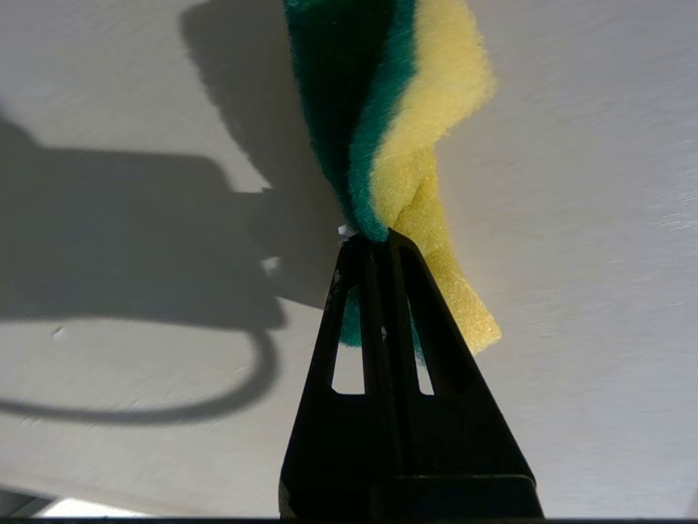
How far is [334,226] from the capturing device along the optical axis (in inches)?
6.12

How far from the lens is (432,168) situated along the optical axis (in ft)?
0.477

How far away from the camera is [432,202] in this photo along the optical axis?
148mm

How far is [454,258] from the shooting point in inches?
6.05
